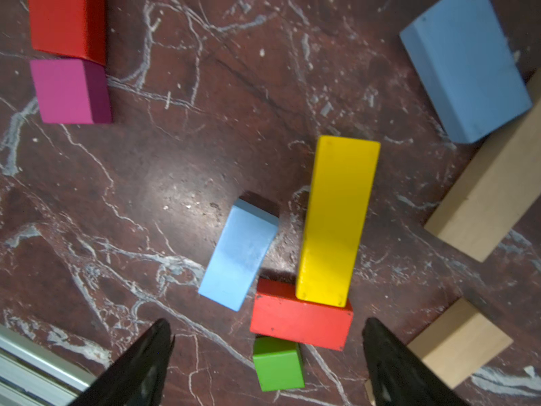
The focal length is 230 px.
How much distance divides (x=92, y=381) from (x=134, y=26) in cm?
25.1

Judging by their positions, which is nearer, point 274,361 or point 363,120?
point 363,120

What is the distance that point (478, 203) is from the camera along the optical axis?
11.9 cm

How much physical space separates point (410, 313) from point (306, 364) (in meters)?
0.081

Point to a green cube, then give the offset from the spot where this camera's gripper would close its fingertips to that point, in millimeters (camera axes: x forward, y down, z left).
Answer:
(278, 364), offset (58, 51, -6)

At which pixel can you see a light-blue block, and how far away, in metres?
(238, 256), 0.135 metres

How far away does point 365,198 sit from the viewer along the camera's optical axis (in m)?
0.121

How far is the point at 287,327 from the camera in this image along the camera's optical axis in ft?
0.479

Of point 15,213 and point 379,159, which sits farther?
point 15,213

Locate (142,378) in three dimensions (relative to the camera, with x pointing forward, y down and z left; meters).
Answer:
(0.075, 0.054, 0.042)

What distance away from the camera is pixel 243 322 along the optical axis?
166mm

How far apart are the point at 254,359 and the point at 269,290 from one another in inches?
1.91

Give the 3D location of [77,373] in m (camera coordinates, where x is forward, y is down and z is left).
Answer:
(0.189, 0.133, 0.162)

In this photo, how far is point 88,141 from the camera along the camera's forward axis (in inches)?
5.45

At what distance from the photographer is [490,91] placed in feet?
0.346

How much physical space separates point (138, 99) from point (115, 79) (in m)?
0.017

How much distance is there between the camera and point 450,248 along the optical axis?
0.465 ft

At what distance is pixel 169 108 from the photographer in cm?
13.0

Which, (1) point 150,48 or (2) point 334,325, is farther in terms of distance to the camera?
(2) point 334,325
